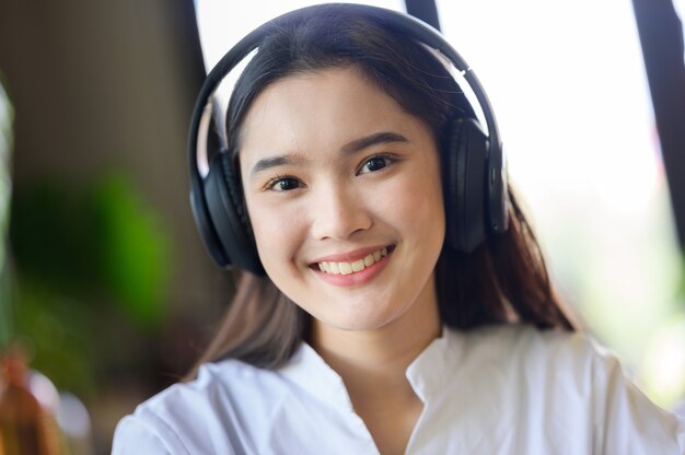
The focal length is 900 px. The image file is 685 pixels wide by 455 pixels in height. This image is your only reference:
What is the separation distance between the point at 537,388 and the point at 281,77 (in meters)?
0.47

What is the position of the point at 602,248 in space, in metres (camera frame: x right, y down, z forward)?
(0.58, 0.05, 2.02)

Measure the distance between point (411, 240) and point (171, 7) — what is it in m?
1.94

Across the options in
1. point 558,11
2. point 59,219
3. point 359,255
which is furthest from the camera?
point 59,219

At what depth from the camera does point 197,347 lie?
128 cm

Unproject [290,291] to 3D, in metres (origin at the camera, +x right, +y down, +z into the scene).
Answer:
(-0.05, 0.07, 0.93)

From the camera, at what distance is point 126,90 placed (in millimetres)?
2760

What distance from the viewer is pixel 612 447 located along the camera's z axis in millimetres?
1019

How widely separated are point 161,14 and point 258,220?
6.23 ft

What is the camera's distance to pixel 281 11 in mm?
860

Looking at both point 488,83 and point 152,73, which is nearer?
point 488,83

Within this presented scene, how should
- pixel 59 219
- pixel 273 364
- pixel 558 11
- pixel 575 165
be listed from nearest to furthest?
pixel 273 364 < pixel 558 11 < pixel 575 165 < pixel 59 219

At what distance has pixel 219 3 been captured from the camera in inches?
36.8

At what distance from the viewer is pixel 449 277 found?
1102mm

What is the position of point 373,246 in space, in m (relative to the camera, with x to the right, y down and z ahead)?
(0.03, 0.02, 0.88)

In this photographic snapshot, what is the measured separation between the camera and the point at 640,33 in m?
1.21

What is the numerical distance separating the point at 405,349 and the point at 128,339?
5.87 feet

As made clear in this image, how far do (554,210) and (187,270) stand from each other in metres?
1.22

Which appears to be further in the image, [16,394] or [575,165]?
[575,165]

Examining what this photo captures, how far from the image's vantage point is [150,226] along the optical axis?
2717 mm

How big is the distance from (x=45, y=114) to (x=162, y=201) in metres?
0.50

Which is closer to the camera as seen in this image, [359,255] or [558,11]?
[359,255]

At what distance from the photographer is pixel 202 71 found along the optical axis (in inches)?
39.1
